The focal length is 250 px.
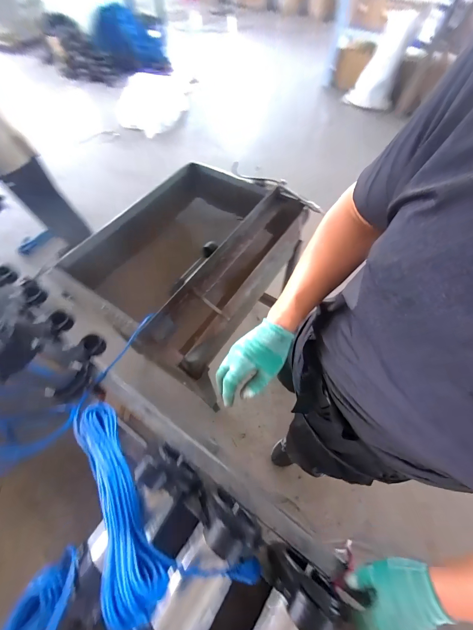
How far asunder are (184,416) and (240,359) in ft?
3.275

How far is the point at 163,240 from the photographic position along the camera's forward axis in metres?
1.093

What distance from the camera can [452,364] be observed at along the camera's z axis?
7.44 inches

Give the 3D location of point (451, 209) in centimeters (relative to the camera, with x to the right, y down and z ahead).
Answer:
(15.8, -7.7, 18.3)

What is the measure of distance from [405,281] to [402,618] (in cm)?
45.7

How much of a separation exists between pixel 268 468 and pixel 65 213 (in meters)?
1.893

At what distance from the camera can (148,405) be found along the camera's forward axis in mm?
574

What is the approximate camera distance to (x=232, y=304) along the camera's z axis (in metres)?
0.703

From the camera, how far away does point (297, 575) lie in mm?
356

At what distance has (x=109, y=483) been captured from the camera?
42.3 centimetres

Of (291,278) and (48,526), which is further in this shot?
(48,526)

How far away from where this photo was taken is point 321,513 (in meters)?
1.088

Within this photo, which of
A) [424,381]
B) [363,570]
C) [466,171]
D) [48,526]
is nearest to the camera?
[466,171]

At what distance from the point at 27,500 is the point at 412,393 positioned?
687 mm

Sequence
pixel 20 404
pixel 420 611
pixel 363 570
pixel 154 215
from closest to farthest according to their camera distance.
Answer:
1. pixel 420 611
2. pixel 363 570
3. pixel 20 404
4. pixel 154 215

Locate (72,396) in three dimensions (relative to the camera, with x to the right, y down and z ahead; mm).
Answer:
(-381, 190, 577)

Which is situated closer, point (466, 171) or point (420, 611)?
point (466, 171)

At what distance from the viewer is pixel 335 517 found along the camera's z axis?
1.078 m

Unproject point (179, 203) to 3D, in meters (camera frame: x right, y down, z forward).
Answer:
(-0.239, -0.472, 1.047)

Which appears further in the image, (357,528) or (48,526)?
(357,528)

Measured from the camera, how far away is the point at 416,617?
13.09 inches

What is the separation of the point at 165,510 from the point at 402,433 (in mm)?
391

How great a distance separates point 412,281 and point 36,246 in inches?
90.55
